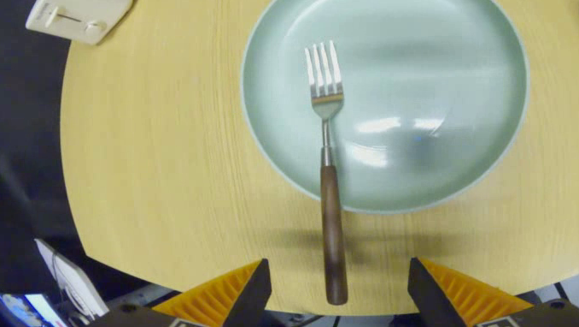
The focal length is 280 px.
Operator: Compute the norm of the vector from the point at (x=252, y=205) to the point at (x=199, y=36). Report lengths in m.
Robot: around 0.192m
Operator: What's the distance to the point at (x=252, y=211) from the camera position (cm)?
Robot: around 22.1cm
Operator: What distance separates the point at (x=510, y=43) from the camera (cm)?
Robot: around 12.2cm
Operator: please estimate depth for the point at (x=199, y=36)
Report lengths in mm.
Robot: around 238mm
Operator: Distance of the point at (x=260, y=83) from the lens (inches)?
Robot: around 7.7in
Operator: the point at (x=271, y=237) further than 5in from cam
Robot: yes
